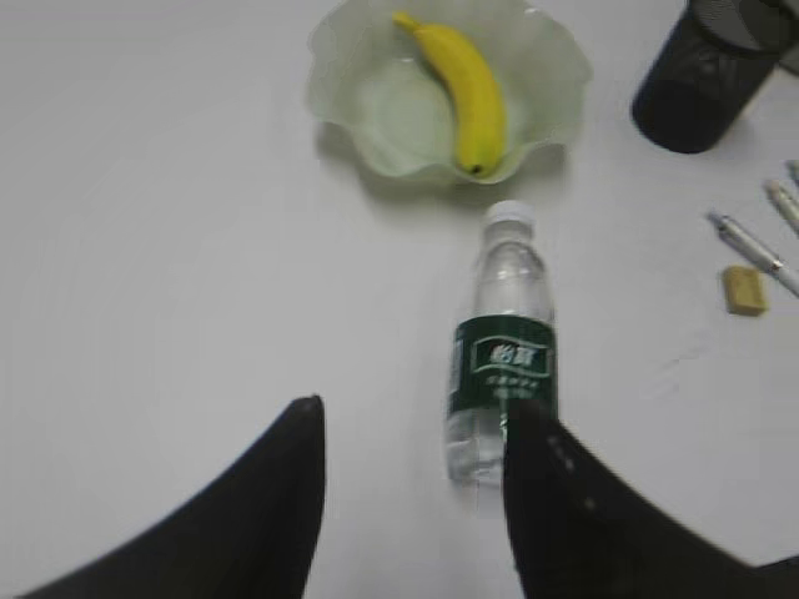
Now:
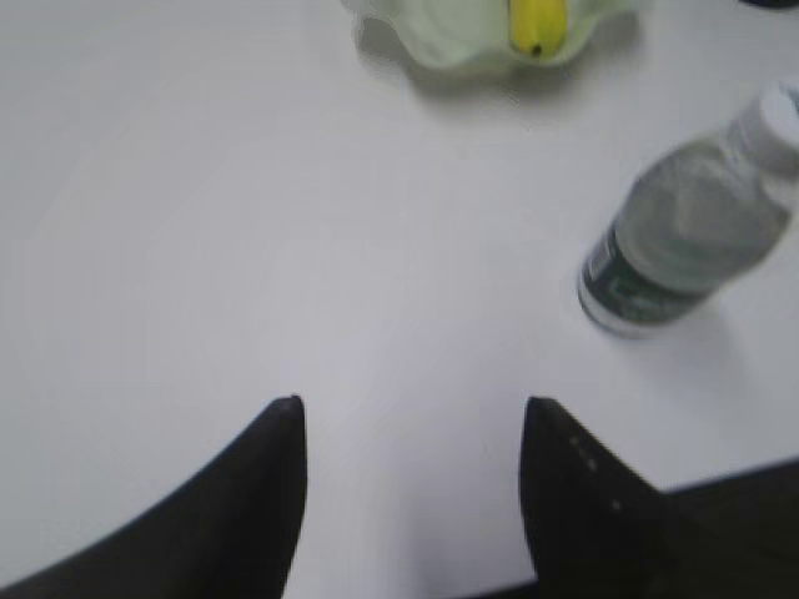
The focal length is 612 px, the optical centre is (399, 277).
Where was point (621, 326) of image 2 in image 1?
hidden
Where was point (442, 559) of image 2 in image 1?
out of view
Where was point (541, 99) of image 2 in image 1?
[478, 211]
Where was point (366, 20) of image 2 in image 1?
[327, 125]
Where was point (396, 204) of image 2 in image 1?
[339, 294]
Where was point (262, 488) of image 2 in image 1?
on the gripper
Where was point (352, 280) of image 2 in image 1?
[291, 364]
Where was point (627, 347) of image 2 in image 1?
hidden
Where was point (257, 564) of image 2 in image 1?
on the gripper
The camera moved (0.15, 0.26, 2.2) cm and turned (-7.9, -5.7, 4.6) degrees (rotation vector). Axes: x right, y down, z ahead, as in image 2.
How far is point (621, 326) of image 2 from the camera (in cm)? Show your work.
In image 1: hidden, so can't triangulate
Estimated depth: about 31.5 cm
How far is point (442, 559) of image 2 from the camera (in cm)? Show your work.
In image 1: out of view, so can't triangulate
Estimated depth: about 29.3 cm
